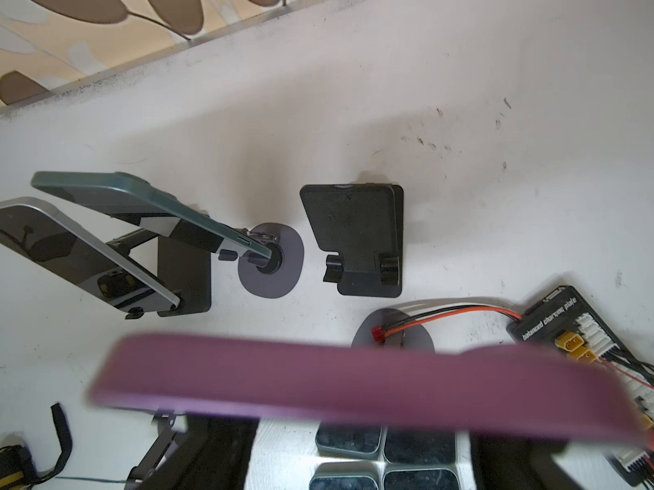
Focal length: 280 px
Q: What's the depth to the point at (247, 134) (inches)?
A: Maybe 14.6 inches.
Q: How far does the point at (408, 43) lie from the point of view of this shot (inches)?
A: Its depth is about 12.4 inches.
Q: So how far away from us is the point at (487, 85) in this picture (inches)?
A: About 11.0 inches.
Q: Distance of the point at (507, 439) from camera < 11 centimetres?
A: yes
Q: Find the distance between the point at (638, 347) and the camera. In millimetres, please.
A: Close to 212 millimetres.
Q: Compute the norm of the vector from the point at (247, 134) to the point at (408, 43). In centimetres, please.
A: I get 22.7 centimetres.
